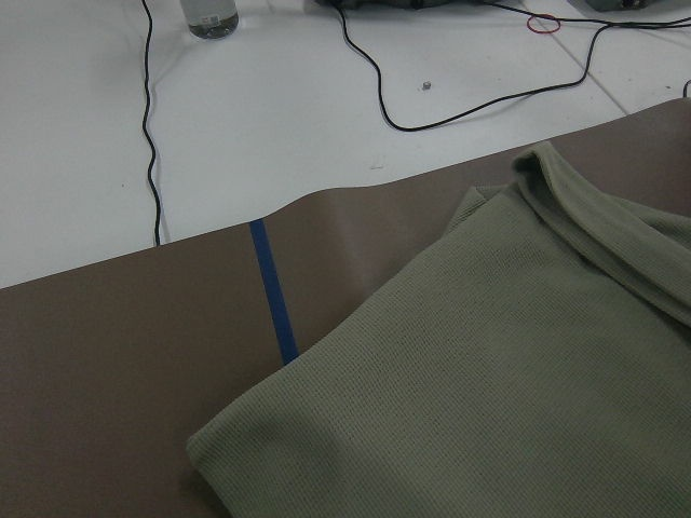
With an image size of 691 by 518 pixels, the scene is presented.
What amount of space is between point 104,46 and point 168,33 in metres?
0.09

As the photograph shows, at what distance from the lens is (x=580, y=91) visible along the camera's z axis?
1.873 feet

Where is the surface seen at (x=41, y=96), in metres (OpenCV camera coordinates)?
(-0.387, -0.210, 0.636)

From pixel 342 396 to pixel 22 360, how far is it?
0.20m

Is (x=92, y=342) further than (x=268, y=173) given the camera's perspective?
No

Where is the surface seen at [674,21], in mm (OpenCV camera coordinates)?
(417, -306, 632)

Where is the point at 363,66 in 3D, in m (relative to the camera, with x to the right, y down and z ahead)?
(0.021, -0.243, 0.623)

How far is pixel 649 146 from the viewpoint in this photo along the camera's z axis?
0.37 m

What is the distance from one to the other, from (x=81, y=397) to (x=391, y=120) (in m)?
0.42

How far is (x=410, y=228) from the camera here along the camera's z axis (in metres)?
0.35

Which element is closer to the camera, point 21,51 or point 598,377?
point 598,377

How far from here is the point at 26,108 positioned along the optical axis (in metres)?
0.62

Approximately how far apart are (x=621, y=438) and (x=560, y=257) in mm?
115

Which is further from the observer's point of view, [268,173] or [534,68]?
[534,68]

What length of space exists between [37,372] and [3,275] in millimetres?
226

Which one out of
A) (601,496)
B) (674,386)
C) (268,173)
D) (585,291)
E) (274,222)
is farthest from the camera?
(268,173)

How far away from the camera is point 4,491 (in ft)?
0.88

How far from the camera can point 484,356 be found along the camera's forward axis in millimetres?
291

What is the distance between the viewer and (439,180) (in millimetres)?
369

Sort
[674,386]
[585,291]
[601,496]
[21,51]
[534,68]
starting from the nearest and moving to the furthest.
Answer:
1. [601,496]
2. [674,386]
3. [585,291]
4. [534,68]
5. [21,51]

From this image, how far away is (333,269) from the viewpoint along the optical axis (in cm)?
33.2

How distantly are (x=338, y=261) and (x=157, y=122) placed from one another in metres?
0.37

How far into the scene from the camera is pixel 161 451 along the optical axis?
27.5 cm
